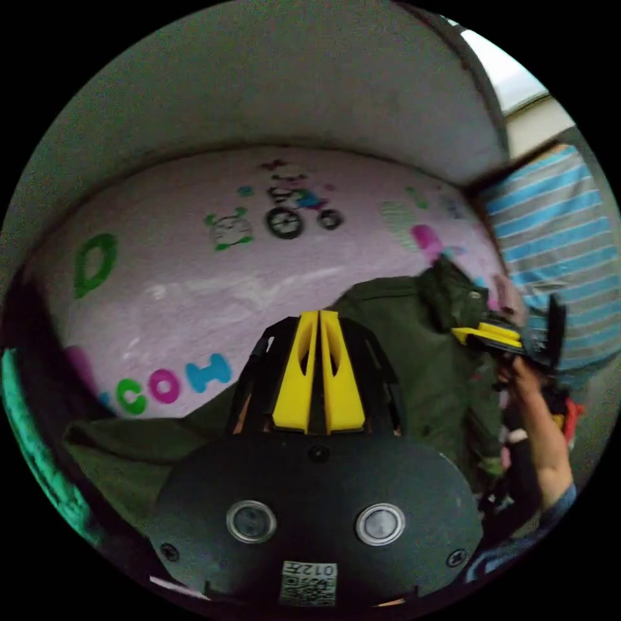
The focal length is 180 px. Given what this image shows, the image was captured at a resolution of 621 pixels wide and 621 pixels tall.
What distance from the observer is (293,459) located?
4.5 centimetres

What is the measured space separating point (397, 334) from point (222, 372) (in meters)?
0.22

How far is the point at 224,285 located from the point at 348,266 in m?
0.17

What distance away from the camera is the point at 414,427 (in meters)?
0.23

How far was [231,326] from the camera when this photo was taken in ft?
0.60

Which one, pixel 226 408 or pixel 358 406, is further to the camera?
pixel 226 408

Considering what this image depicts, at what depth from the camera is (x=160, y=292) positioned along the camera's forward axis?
159 millimetres

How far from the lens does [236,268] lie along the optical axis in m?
0.20

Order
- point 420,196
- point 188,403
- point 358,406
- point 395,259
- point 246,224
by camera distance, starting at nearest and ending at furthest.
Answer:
point 358,406 → point 188,403 → point 246,224 → point 395,259 → point 420,196

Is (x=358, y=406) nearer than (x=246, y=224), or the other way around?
(x=358, y=406)

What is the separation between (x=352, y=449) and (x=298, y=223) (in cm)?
25.7

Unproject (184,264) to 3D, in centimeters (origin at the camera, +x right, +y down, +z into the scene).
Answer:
(-15.0, -5.9, 17.3)

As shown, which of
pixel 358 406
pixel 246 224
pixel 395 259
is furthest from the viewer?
pixel 395 259

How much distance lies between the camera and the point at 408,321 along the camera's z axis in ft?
0.81

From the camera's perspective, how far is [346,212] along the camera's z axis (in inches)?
10.73

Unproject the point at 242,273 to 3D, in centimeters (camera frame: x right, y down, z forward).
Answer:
(-8.3, -4.9, 19.7)

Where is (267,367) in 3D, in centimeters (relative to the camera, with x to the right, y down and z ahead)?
(-2.2, 2.4, 8.0)

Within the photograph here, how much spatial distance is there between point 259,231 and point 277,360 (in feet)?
0.62

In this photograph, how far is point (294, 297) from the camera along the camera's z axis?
21.4 cm

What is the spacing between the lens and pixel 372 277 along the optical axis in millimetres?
263

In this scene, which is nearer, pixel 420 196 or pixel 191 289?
pixel 191 289

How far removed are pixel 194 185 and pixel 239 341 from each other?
9.25 inches

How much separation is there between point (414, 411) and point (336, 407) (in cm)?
24.2
